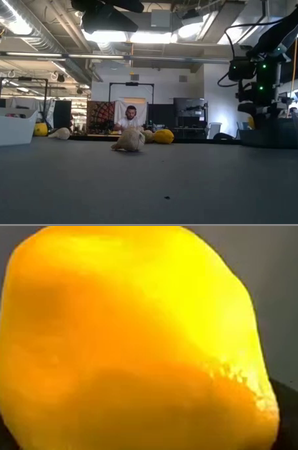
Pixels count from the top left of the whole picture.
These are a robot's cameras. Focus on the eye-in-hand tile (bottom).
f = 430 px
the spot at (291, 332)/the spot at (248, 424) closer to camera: The spot at (248, 424)
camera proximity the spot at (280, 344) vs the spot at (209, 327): The spot at (209, 327)
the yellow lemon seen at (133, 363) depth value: 2.7 in
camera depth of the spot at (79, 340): 2.8 in
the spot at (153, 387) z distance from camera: 2.8 in
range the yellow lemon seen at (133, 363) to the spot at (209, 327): 0.6 in
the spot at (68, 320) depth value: 2.8 in
